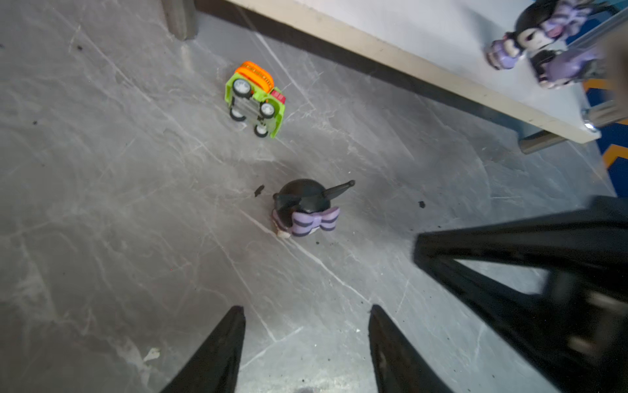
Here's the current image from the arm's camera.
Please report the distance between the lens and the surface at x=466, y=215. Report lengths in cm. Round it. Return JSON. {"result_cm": 25}
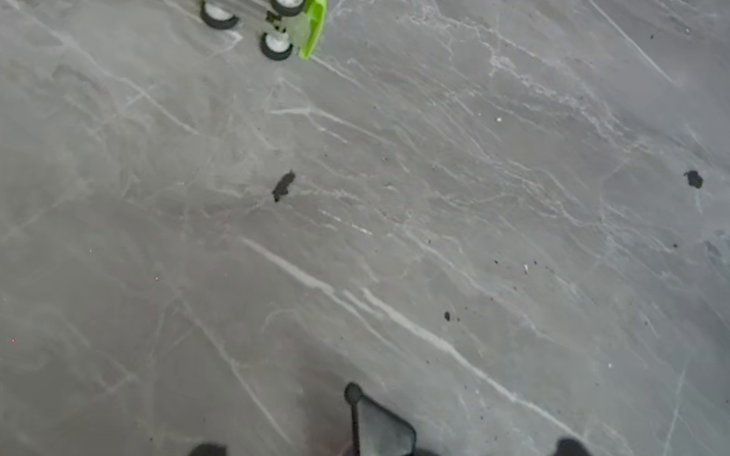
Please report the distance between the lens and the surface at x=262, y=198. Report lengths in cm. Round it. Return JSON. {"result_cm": 20}
